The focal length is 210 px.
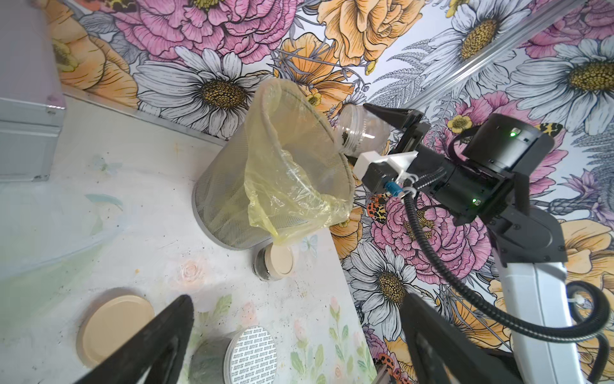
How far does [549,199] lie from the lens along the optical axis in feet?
1.853

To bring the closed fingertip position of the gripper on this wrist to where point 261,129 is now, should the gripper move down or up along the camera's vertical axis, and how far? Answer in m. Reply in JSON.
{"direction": "up", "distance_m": 0.128}

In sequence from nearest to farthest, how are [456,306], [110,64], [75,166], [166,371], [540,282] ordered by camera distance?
[166,371] → [540,282] → [75,166] → [110,64] → [456,306]

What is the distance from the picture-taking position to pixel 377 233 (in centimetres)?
82.7

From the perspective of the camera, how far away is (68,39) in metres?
0.355

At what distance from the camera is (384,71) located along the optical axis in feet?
2.098

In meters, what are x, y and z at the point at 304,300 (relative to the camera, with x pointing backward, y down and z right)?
(-0.594, 0.295, 0.012)

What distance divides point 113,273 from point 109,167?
17.6 cm

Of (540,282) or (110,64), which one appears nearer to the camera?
(540,282)

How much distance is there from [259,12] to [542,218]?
1.744ft

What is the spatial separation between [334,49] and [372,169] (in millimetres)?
381

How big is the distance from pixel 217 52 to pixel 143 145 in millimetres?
239

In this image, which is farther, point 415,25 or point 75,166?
point 415,25

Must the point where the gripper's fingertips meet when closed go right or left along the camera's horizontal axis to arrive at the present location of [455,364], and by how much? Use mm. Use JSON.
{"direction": "right", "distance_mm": 47}

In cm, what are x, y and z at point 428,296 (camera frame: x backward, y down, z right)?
(-69.5, 33.5, 41.5)

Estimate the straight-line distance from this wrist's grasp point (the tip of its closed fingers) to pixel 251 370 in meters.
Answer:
0.288

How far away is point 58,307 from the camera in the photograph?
0.270 m

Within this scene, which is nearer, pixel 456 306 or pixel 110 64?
pixel 110 64

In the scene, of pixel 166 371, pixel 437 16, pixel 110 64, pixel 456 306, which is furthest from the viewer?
pixel 456 306

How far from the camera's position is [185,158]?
1.683 ft

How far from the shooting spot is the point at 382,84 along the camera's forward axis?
0.681 metres

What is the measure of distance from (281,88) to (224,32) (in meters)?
0.149

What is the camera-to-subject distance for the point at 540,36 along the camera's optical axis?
0.625 meters

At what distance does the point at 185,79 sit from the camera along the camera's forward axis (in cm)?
47.2

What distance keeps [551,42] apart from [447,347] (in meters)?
0.960

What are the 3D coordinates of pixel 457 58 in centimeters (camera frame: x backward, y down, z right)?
(-68.6, -38.0, 50.1)

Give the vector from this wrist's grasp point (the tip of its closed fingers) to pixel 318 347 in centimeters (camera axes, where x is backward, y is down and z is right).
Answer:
(-46.1, 34.0, 4.7)
